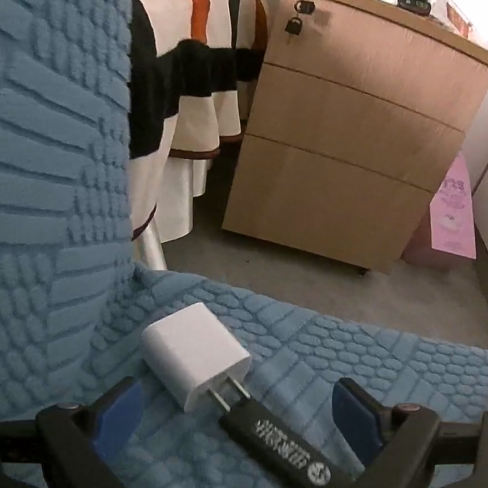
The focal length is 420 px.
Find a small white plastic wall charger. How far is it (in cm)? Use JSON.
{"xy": [194, 363], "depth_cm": 20.0}
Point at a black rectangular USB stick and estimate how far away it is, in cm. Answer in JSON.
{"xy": [277, 443], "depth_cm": 19.4}
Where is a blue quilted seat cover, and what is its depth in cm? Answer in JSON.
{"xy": [379, 362], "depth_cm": 25.2}
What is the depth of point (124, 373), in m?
0.211
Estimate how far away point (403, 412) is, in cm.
9.8
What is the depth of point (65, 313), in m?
0.173
